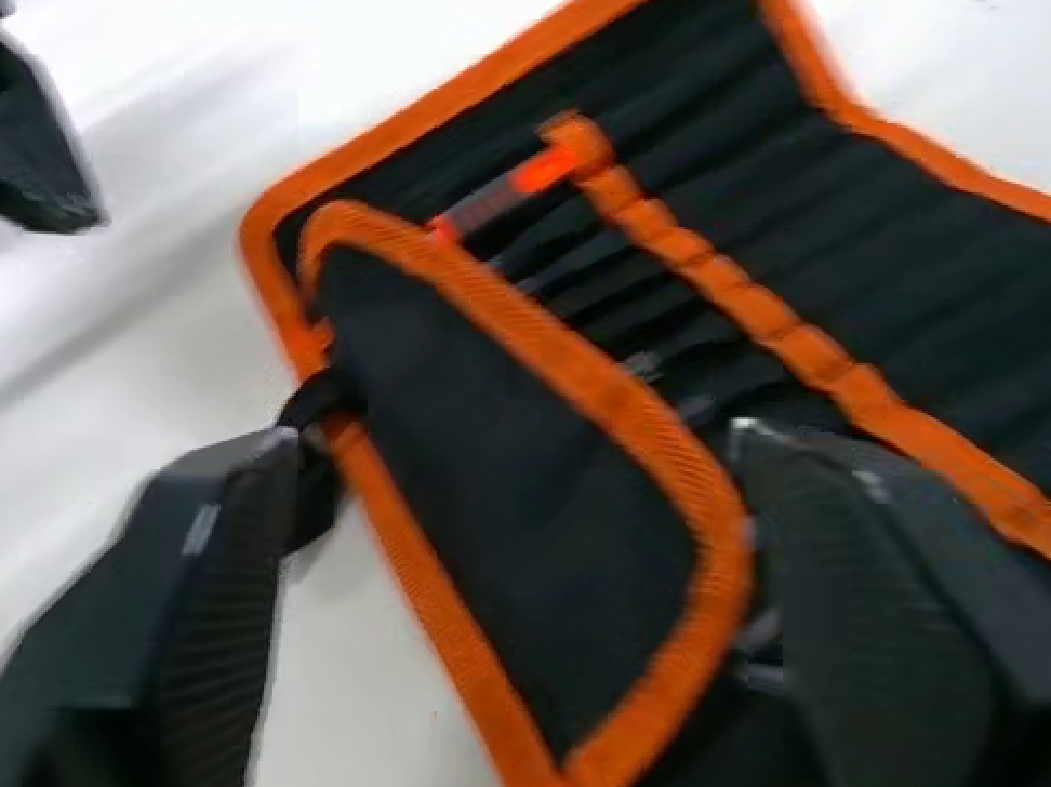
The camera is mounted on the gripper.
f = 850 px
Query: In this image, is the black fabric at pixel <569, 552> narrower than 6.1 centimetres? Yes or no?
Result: Yes.
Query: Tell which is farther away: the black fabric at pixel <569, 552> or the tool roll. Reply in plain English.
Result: The farther one is the tool roll.
